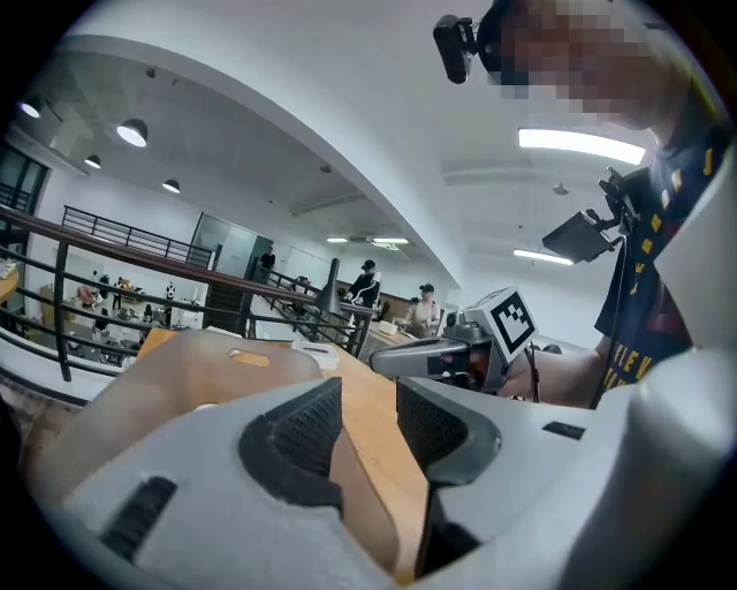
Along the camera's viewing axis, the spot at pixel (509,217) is 264.1 cm out.
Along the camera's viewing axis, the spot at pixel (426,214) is 233.6 cm out.
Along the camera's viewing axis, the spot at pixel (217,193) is 366.2 cm out.
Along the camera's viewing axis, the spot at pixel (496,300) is 16.1 cm out.
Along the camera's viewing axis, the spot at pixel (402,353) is 17.1 cm out.
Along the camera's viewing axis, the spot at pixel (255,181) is 376.4 cm out.
